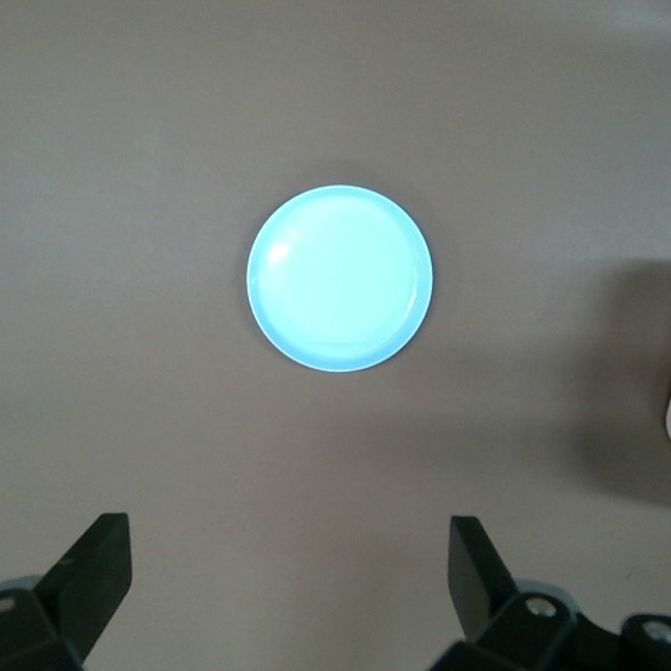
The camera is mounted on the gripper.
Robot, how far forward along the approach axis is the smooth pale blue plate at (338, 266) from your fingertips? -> About 39.9 centimeters, forward only.
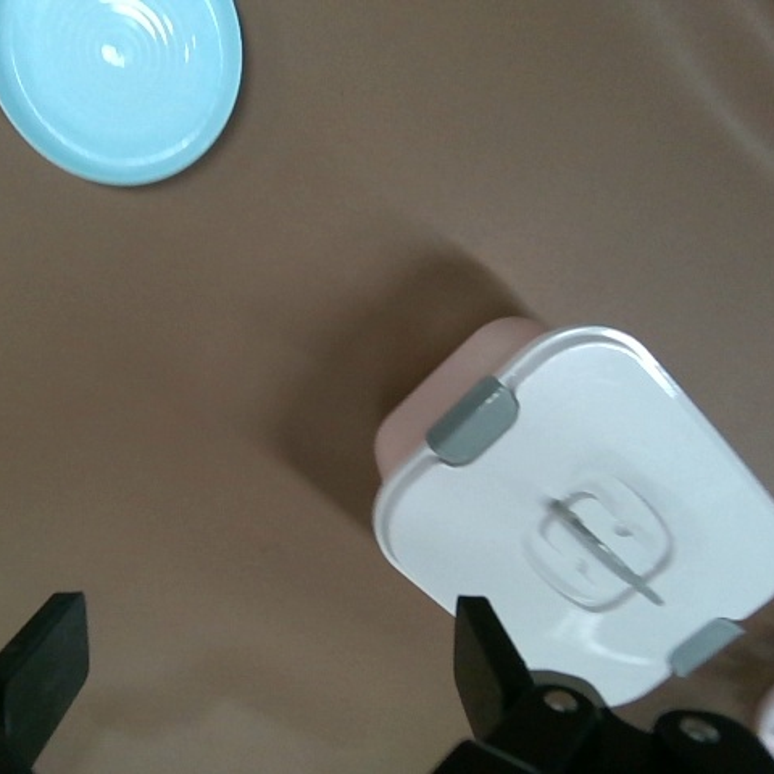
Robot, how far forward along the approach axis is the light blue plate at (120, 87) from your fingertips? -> About 32.6 centimeters, forward only.
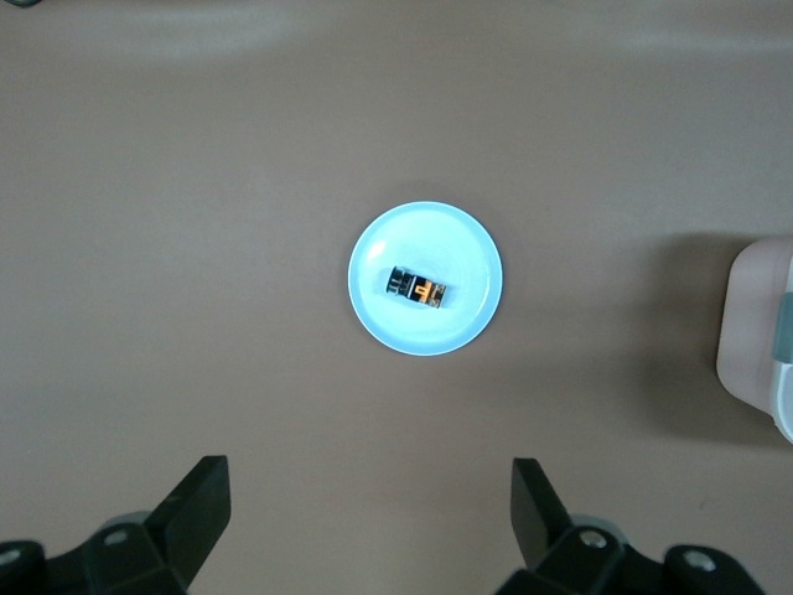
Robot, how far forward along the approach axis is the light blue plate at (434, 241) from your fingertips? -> About 43.3 centimeters, forward only.
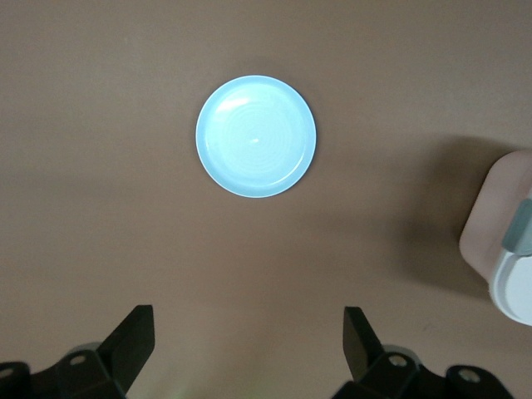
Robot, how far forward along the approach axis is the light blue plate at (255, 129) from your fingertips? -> About 35.4 centimeters, forward only.
